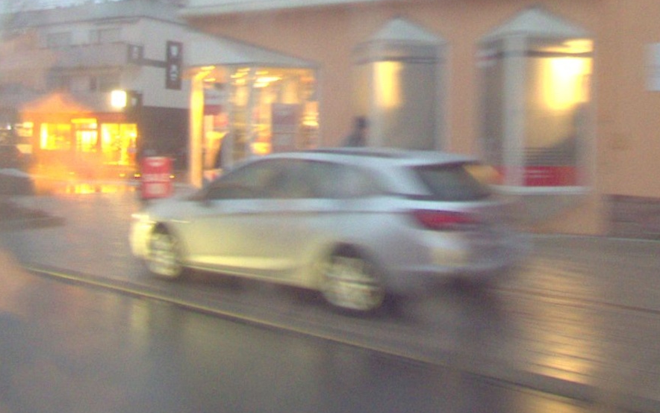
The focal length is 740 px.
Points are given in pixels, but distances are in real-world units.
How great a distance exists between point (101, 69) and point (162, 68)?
3815 millimetres

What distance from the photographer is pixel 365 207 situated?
6.55 m

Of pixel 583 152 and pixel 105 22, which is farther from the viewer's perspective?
pixel 105 22

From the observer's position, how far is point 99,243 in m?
11.1

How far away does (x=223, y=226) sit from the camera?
25.3 feet

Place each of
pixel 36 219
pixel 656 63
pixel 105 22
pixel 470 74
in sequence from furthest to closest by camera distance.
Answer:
pixel 105 22, pixel 36 219, pixel 470 74, pixel 656 63

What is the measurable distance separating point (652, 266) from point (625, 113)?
2238mm

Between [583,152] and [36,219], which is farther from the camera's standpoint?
[36,219]

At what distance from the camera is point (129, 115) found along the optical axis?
45.1 m

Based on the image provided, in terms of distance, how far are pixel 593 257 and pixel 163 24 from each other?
128ft

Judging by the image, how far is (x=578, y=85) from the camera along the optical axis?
11.3 m

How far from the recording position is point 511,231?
6.82m

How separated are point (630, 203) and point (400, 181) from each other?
242 inches

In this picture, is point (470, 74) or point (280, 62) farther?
point (280, 62)

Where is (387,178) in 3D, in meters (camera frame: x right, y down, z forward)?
(0.51, -0.24, 6.52)

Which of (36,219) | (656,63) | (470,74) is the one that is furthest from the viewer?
(36,219)

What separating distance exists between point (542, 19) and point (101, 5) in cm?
3984

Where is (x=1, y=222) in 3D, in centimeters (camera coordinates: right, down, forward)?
(-564, 26, 1287)

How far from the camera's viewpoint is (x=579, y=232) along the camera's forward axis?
38.1 feet

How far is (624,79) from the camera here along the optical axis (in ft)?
36.7

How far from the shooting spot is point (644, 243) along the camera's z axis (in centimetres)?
1102

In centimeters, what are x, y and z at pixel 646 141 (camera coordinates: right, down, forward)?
(474, -96, 1112)

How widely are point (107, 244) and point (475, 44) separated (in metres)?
6.64
